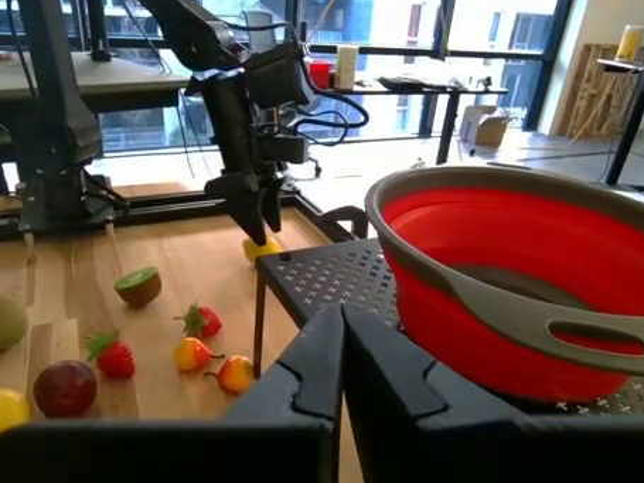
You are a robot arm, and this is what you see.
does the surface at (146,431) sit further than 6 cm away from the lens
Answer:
No.
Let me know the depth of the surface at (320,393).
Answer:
6.4 cm.
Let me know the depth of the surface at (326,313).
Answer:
9.9 cm.
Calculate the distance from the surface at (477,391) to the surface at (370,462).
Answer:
2.6 cm.
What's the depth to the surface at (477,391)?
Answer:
6.6 cm.
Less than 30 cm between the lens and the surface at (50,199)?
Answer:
No.
